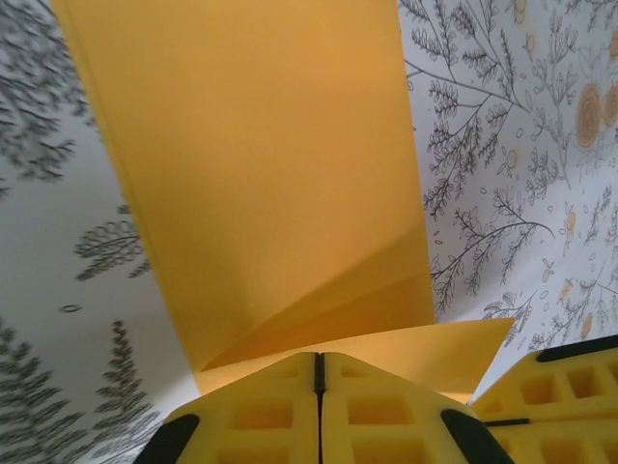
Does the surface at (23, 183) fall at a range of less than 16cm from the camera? Yes.
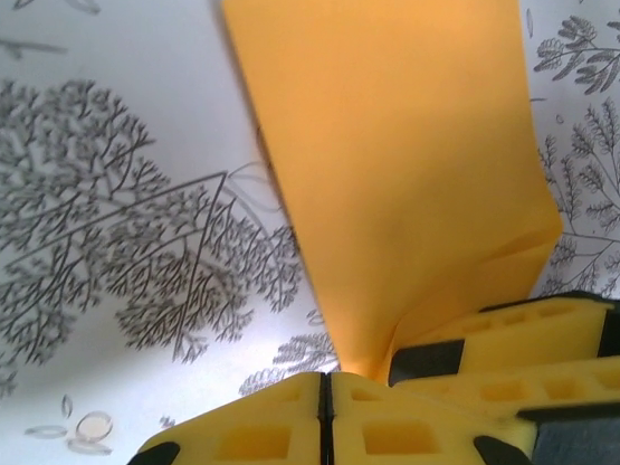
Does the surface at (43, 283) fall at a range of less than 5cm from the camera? No.
